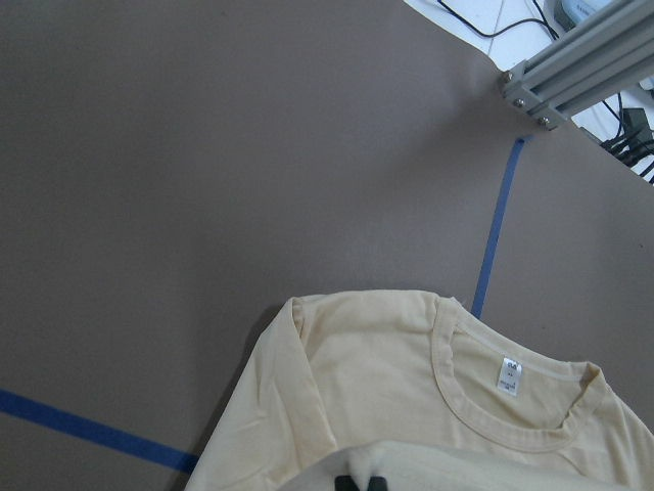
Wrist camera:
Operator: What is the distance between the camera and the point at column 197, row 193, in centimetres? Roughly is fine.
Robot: 31
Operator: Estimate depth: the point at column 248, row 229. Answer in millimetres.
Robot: 323
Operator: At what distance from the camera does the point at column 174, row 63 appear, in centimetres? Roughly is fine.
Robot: 33
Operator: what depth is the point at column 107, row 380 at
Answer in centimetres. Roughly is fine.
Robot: 27
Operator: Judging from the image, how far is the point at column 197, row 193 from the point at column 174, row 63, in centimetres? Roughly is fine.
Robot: 9
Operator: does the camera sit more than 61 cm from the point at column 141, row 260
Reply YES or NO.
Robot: NO
